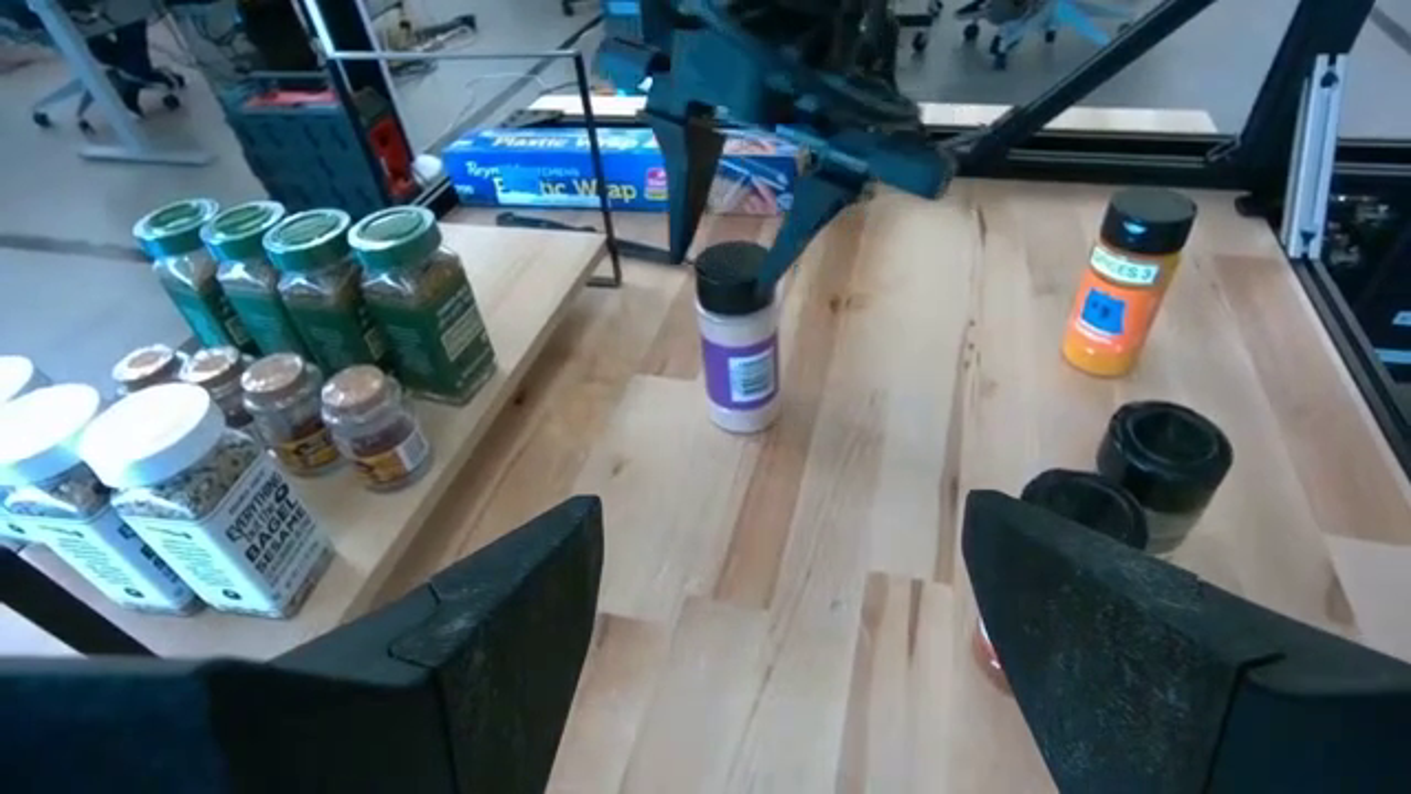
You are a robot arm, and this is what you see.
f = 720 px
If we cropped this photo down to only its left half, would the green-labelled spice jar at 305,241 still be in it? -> yes
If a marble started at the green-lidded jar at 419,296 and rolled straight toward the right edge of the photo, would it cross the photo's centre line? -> yes
